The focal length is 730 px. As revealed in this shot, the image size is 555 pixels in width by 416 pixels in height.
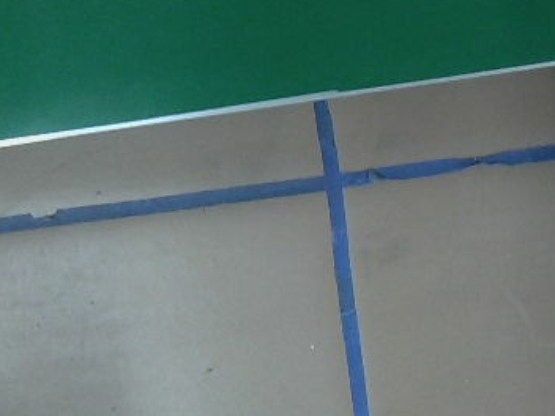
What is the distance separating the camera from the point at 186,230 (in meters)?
0.47

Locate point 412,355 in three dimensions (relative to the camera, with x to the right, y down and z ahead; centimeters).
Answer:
(8.8, 9.6, 46.9)

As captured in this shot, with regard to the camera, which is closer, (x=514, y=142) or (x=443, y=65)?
(x=443, y=65)

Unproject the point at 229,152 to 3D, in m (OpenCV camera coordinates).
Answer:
(-0.030, -0.035, 0.463)

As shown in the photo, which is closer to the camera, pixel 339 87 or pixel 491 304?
pixel 339 87

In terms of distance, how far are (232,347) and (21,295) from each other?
0.14 m

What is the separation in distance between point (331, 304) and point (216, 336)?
7.7 centimetres

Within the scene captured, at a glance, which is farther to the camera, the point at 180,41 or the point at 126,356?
the point at 126,356

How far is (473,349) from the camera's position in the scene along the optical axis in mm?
466

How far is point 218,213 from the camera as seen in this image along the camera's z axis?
467 millimetres

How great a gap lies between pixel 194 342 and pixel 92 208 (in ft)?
0.35

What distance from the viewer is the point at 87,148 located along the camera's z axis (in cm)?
46.8

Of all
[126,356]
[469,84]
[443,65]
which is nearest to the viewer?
[443,65]

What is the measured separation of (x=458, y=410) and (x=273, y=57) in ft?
0.85

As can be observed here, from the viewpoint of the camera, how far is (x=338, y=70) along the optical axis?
1.253 ft

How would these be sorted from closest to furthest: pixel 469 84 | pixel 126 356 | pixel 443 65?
pixel 443 65 < pixel 469 84 < pixel 126 356

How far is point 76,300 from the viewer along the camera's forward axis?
18.80 inches

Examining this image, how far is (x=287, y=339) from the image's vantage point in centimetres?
47.3

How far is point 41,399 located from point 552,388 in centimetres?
33.3

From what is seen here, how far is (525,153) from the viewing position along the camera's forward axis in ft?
1.49

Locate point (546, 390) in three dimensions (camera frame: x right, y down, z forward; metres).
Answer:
(0.176, 0.120, 0.466)

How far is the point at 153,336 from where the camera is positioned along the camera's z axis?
477mm

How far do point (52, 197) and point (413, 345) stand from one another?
249mm
